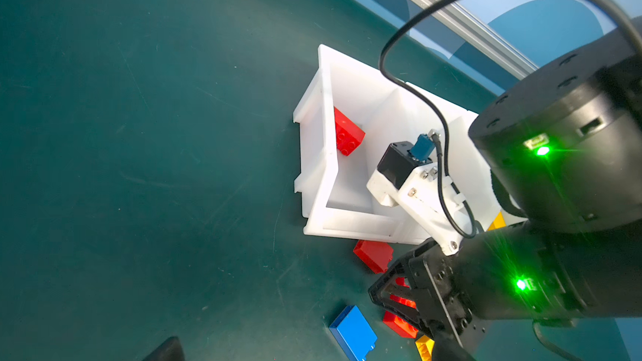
(1) Which side of the red lego @ (374,252) do I put my fingers on to slide it farther from the gripper, right or left, in the camera view?
Solution: left
(2) If you push the blue lego @ (352,331) sideways from its right side, as seen from the camera, does it move away from the gripper or toward the gripper?
Solution: toward the gripper
